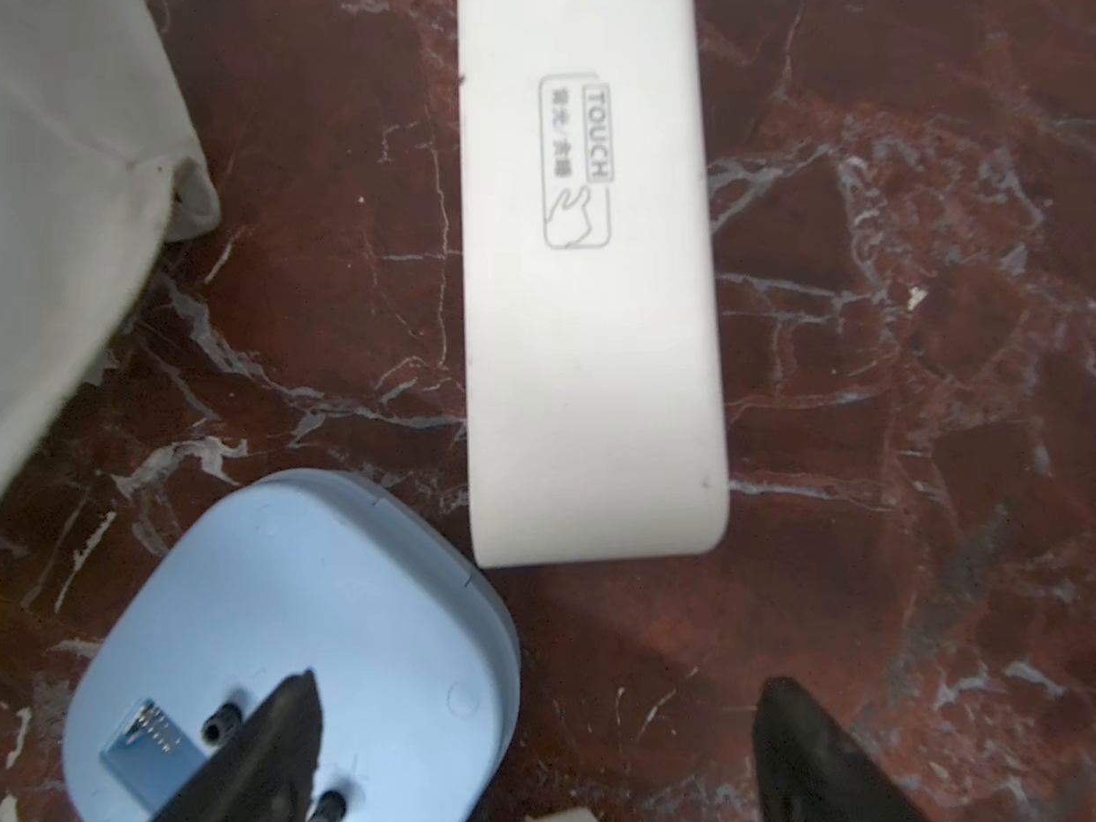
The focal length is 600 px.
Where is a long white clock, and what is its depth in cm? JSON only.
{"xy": [590, 209], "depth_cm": 11.0}
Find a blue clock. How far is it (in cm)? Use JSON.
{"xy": [291, 634], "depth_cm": 13.5}
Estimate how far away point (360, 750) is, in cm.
13.1
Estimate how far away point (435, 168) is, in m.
0.187
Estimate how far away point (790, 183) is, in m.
0.178
